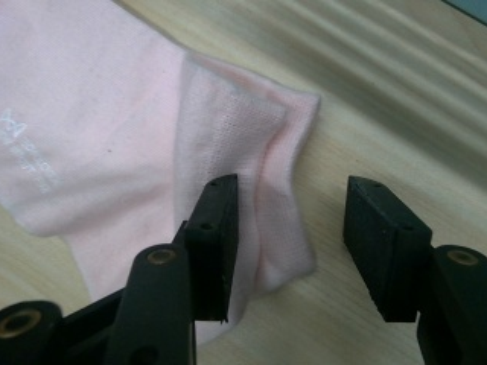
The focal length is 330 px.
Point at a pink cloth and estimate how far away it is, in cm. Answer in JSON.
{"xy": [99, 119], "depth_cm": 12.6}
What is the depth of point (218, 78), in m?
0.098
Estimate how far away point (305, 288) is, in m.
0.118
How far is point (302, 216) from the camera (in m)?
0.117
